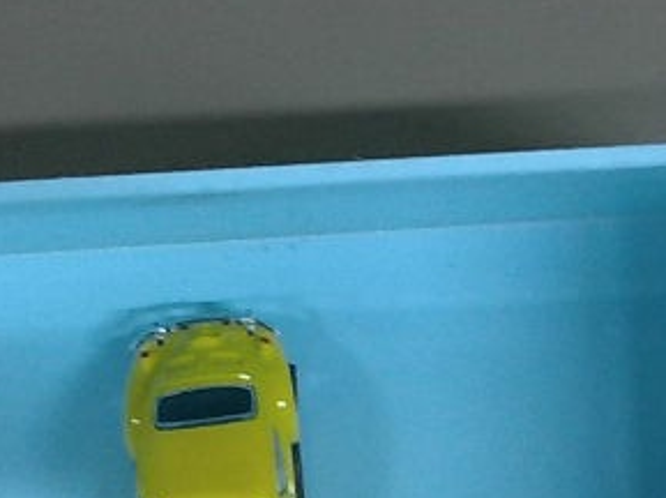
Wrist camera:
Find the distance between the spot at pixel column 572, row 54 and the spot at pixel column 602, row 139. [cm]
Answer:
Roughly 2.5 cm in a straight line.
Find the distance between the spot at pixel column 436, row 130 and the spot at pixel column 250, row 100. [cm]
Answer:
Roughly 5.3 cm in a straight line.
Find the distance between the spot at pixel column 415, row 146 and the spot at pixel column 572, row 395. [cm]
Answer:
Roughly 8.2 cm in a straight line.
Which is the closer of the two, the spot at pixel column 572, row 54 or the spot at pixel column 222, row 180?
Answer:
It looks like the spot at pixel column 222, row 180 is nearer.
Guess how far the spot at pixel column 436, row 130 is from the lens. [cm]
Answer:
Approximately 29.7 cm.
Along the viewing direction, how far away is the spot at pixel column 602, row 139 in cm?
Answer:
Roughly 29.7 cm.
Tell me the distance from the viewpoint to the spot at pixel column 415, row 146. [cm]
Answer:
I'd estimate 29.8 cm.
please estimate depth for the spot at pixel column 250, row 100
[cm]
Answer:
That's 29.6 cm.
